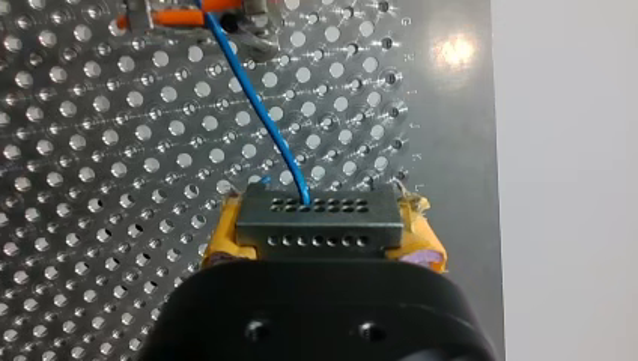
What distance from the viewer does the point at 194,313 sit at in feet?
0.27

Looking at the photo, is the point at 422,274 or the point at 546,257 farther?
the point at 546,257

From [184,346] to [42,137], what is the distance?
0.832 feet

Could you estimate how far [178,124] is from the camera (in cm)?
27.7

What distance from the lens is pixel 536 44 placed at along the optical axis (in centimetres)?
31.0

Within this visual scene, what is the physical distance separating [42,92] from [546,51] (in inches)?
12.75

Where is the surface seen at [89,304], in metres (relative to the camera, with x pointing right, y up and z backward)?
(-0.154, -0.074, -0.303)

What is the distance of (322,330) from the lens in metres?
0.08

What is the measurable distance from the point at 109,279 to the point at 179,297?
24.3 cm

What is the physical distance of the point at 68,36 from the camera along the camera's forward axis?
261 millimetres

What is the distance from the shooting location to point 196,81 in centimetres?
27.1

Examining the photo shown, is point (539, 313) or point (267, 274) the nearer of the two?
point (267, 274)

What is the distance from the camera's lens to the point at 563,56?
314 mm

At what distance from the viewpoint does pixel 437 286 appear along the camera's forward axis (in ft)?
0.29

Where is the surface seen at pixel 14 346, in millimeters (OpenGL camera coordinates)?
(-209, -105, -309)

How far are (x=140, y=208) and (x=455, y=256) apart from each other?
0.725ft

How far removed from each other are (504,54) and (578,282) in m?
0.19

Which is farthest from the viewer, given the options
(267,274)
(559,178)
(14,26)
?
(559,178)

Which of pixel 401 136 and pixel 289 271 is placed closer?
pixel 289 271

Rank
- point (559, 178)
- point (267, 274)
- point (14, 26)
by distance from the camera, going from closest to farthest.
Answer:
point (267, 274), point (14, 26), point (559, 178)

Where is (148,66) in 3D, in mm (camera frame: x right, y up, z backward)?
(-101, 74, -267)

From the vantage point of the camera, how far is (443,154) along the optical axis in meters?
0.31

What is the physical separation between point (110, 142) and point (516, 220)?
0.29 metres
